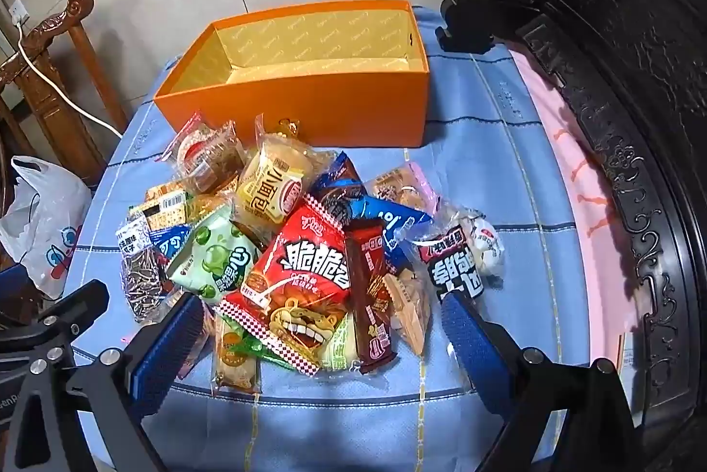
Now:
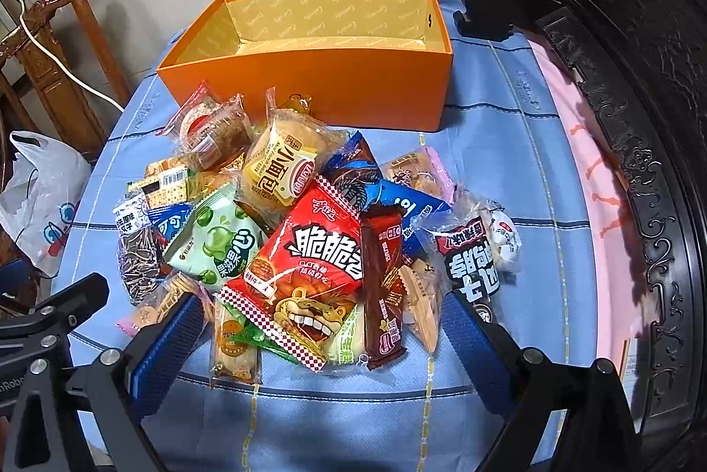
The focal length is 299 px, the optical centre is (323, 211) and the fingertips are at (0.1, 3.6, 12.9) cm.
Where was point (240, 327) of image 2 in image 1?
[239, 338]
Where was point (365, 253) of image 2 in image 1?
[350, 264]
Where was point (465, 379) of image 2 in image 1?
[459, 381]
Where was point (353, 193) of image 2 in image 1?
[340, 209]
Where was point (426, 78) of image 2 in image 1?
[407, 97]
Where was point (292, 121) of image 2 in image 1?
[279, 145]
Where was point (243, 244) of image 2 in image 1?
[239, 261]
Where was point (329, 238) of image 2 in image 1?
[317, 252]
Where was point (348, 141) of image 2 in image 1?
[334, 161]
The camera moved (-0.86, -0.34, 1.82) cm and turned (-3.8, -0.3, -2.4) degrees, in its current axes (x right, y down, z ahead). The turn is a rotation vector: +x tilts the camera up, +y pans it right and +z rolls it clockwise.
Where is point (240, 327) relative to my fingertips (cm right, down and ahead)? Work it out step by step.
Match in image 1: (239, 338)
Lens distortion: too large to triangulate
Depth by eye ≈ 24.1 cm
Right of the camera ≈ -7.2 cm
Down from the camera ≈ 10.2 cm
Offset = (right, down, depth) - fingertips = (-7.2, 10.2, 24.1) - (0.1, 3.6, 12.9) = (-7.3, 6.6, 11.2) cm
Between the fingers? no
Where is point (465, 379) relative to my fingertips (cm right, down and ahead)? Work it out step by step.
Match in image 1: (459, 381)
Lens distortion: large, but it has little effect on this depth
Corrected for the turn = (459, 381) rotated by (3.8, 0.3, 2.4) degrees = (450, 361)
Shift in y = 361 - 379 = -18 px
Pixels from centre = 361 - 211 = 150 px
Depth = (focal length × move down - pixels from centre × move ahead) / shift = (299 × (-0.34) - 150 × 1.82) / (-18) = (-101.66 - 273) / (-18) = -374.66 / (-18) = 20.8 cm
Right of the camera ≈ 12.5 cm
Down from the camera ≈ 14.7 cm
Offset = (right, down, depth) - fingertips = (12.5, 14.7, 20.8) - (0.1, 3.6, 12.9) = (12.4, 11.1, 7.9) cm
Between the fingers? no
